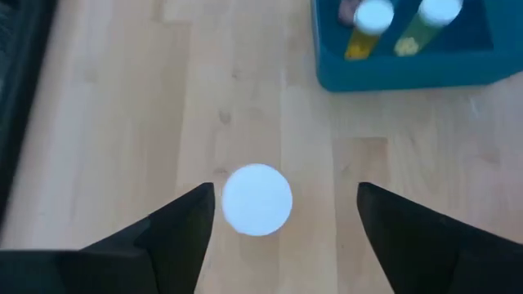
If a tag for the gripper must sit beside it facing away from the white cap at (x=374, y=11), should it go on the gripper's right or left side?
left
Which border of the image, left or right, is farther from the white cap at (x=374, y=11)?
left
